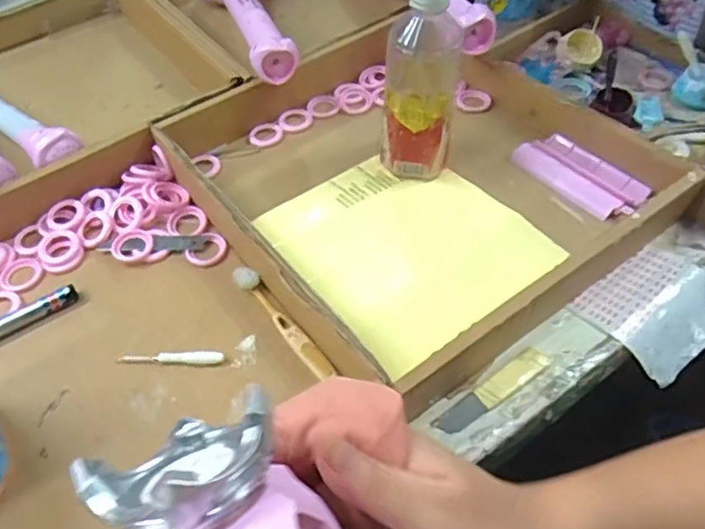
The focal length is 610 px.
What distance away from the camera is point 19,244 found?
56.0cm

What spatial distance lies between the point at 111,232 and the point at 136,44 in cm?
33.9

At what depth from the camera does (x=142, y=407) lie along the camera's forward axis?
450 millimetres

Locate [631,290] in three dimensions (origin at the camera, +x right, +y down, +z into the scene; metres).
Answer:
(0.231, 0.021, 0.528)

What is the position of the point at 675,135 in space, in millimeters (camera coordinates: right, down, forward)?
(322, -129, 633)

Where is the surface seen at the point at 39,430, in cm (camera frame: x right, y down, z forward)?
(-23.4, 12.4, 44.9)

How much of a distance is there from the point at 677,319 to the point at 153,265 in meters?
0.443

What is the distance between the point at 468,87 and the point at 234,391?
1.458 feet

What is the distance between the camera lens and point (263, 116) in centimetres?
68.2

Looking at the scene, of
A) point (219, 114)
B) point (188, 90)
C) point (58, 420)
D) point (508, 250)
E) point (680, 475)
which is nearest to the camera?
point (680, 475)

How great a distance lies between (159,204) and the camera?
22.56 inches

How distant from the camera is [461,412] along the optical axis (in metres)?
0.460

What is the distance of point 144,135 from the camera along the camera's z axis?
23.72 inches

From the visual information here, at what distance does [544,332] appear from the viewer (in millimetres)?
500

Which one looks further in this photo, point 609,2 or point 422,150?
point 609,2

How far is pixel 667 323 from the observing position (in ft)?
1.676

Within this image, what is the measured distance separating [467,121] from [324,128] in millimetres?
155

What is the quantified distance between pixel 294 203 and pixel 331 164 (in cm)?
9.7

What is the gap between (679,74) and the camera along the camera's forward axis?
2.308 ft

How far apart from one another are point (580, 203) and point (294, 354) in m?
0.306

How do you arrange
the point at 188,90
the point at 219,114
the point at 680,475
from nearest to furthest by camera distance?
the point at 680,475 → the point at 219,114 → the point at 188,90

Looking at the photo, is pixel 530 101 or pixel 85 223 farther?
pixel 530 101
